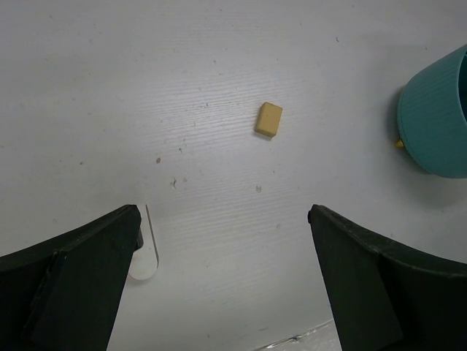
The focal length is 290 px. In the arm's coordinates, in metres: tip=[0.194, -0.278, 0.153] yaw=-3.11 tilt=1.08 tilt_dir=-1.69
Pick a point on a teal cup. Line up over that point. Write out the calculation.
Teal cup: pixel (432, 109)
Where the gripper would land: (192, 219)
Gap right in the image ≈ 0.242 m
Gap up in the image ≈ 0.111 m
Image right, in the arm's axes = (cos(yaw), sin(yaw)) = (cos(-3.11), sin(-3.11)) = (-1.000, -0.032)
Image up, in the arm's axes = (-sin(yaw), cos(yaw)) = (0.032, -1.000)
Move = gap right × image right + gap up × image up = 0.242 × (-1.000, -0.032) + 0.111 × (0.032, -1.000) = (-0.238, -0.119) m
Goal = tip + move = (0.194, -0.278) + (-0.238, -0.119) = (-0.044, -0.397) m
Length of the move = √((-0.238)² + (-0.119)²) = 0.266 m
Lined up to begin with (within 0.02 m)? 0.266 ≥ 0.02, so no
